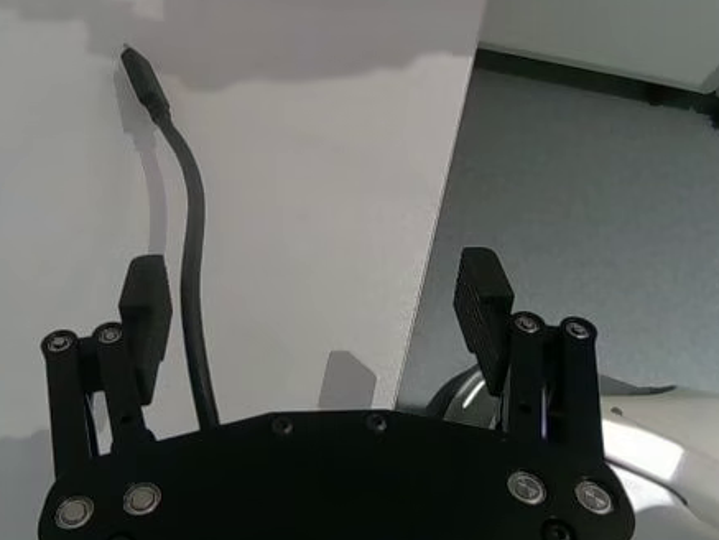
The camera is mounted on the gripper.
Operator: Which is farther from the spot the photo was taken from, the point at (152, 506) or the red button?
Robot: no red button visible
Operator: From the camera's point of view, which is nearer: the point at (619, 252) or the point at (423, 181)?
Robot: point at (423, 181)
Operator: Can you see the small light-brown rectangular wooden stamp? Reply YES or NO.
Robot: NO
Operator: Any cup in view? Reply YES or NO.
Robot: NO
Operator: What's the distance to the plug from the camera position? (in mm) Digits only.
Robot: 204
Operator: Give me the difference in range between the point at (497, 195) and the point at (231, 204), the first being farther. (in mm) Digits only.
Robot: 797
